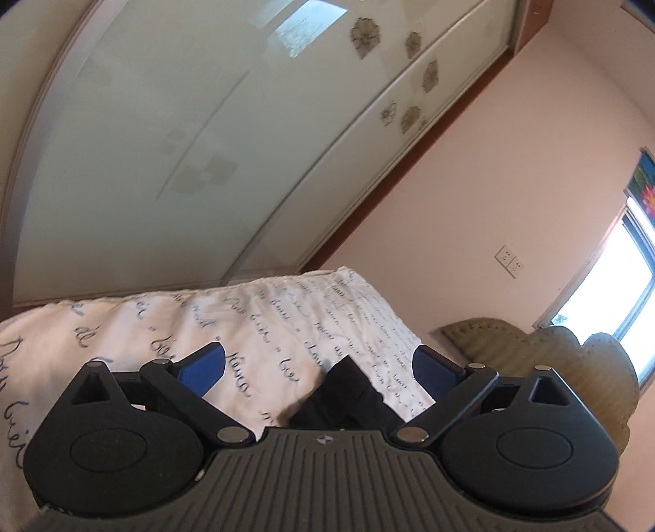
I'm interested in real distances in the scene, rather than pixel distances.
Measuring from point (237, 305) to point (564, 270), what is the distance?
5.739 ft

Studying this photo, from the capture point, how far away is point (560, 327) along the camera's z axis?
4.262ft

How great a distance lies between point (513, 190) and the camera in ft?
4.640

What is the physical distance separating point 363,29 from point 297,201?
0.630m

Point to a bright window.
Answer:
(610, 295)

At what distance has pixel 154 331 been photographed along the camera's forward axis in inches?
8.57

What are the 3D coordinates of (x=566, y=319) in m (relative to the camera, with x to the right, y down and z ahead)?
(1.406, 0.254, 1.348)

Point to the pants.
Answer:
(344, 397)

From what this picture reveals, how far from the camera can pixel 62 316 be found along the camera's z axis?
0.496ft

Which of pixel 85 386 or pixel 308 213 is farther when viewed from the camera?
pixel 308 213

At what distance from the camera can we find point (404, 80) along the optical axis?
0.894m

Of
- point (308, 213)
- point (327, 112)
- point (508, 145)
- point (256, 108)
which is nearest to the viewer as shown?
point (256, 108)

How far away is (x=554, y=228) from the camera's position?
1336 millimetres

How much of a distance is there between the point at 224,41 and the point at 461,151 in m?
1.498

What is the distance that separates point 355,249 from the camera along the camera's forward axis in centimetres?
173.0

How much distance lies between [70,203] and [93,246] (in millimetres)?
130

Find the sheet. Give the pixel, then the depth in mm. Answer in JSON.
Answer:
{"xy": [254, 319], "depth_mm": 344}

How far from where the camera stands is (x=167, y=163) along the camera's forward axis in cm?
50.6

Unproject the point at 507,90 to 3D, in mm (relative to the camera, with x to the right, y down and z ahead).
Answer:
(1116, -1129, 1361)

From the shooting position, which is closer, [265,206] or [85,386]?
[85,386]
